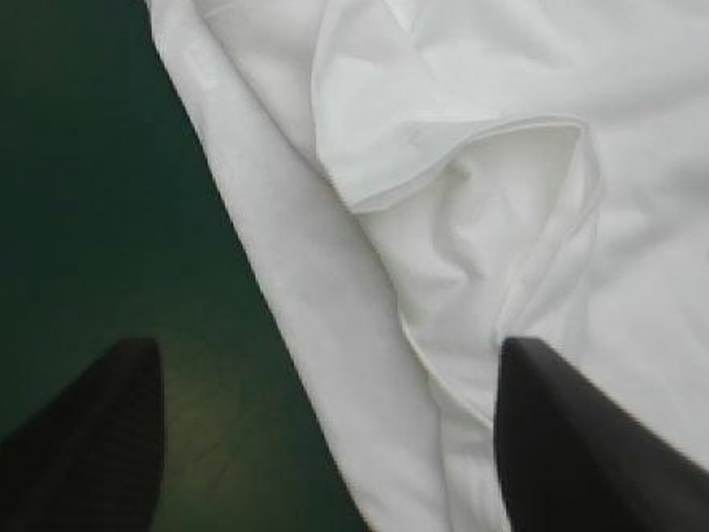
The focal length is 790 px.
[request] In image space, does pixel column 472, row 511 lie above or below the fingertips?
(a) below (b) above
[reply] a
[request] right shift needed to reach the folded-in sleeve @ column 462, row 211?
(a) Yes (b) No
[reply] a
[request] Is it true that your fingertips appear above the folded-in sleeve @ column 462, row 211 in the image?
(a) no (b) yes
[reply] a
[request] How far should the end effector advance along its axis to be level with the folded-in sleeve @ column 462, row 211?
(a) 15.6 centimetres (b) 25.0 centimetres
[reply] a
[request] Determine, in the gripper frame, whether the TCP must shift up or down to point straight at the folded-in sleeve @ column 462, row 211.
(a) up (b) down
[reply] b
